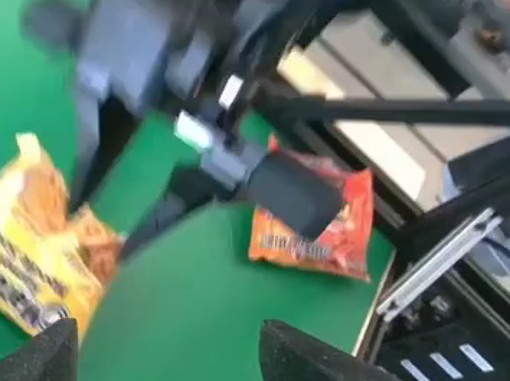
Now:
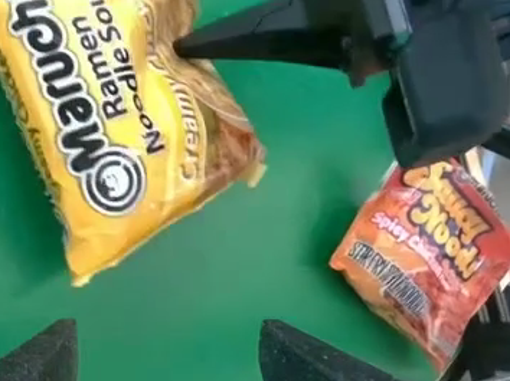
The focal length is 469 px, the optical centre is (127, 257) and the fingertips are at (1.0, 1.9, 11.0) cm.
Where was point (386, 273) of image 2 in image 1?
[289, 244]
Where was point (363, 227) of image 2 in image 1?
[260, 224]
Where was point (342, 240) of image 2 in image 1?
[250, 239]
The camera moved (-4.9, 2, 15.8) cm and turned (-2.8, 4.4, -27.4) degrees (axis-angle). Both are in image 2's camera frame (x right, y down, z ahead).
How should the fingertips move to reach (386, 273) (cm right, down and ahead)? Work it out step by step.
Same point in image 1: (289, 244)
Lens distortion: small
Corrected for the turn = (289, 244) rotated by (2.8, -4.4, 27.4) degrees = (244, 288)
Shift in x = 244 - 386 = -142 px
Pixels from centre = 244 - 127 = 117 px
Depth = (focal length * move right - pixels from centre * move ahead) / shift = (469 * (-4.9) - 117 * 15.8) / (-142) = (-2298.1 - 1848.6) / (-142) = -4146.7 / (-142) = 29.2 cm
Right of the camera ~ 16.3 cm
Down from the camera ~ 1.0 cm
From the fingertips = (right, down, depth) - fingertips = (16.3, 1.0, 29.2) - (1.0, 1.9, 11.0) = (15.3, -0.9, 18.2) cm
If I closed now, would that point be between the fingertips? no
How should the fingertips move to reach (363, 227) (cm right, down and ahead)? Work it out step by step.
Same point in image 1: (260, 224)
Lens distortion: small
Corrected for the turn = (260, 224) rotated by (2.8, -4.4, 27.4) degrees = (229, 258)
Shift in x = 229 - 363 = -134 px
Pixels from centre = 229 - 127 = 102 px
Depth = (focal length * move right - pixels from centre * move ahead) / shift = (469 * (-4.9) - 102 * 15.8) / (-134) = (-2298.1 - 1611.6) / (-134) = -3909.7 / (-134) = 29.2 cm
Right of the camera = (x - centre x) * depth / focal length = (363 - 127) * 29.2 / 469 = 14.7 cm
Down from the camera = (y - centre y) * depth / focal length = (227 - 257) * 29.2 / 469 = -1.9 cm
From the fingertips = (right, down, depth) - fingertips = (14.7, -1.9, 29.2) - (1.0, 1.9, 11.0) = (13.7, -3.8, 18.2) cm
If I closed now, would that point be between the fingertips? no
